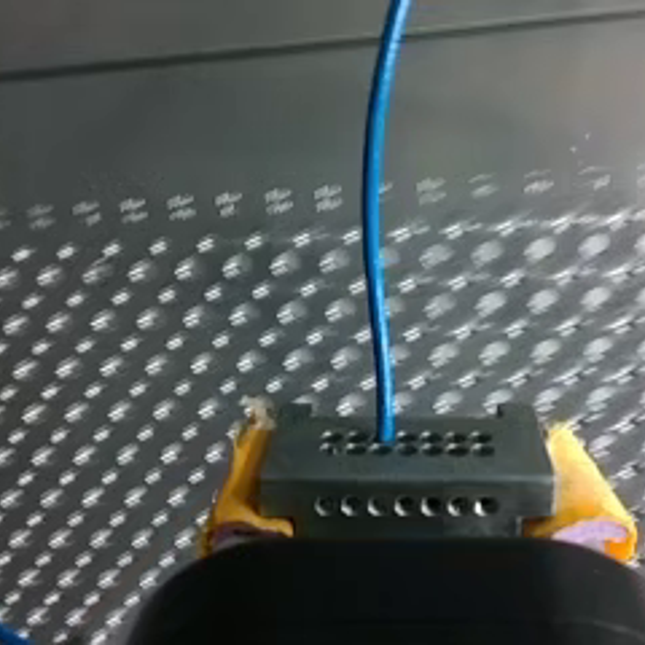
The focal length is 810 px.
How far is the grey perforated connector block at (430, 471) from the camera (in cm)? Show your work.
Actual size: about 4.0 cm
Endpoints: (262, 471), (552, 471)
Size in the image = 552 - 262 = 290 px
Distance = focal length * actual size / size in the image = 810 * 4.0 / 290 = 11.2 cm
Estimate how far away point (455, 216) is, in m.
0.31
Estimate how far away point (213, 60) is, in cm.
30.4
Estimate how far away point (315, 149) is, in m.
0.31
